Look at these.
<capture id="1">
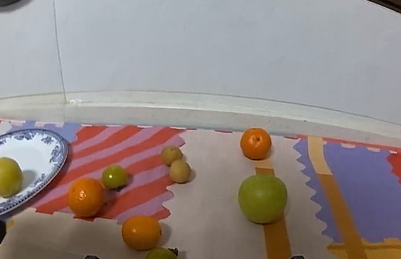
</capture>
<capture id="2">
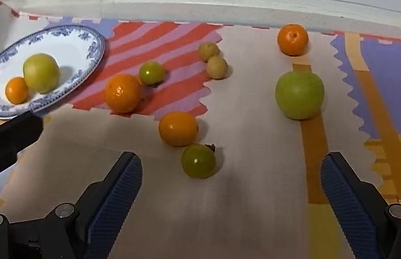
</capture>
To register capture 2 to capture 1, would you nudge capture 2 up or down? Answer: Down
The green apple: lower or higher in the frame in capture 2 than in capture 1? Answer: Higher
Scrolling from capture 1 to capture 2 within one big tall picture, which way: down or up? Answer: Down
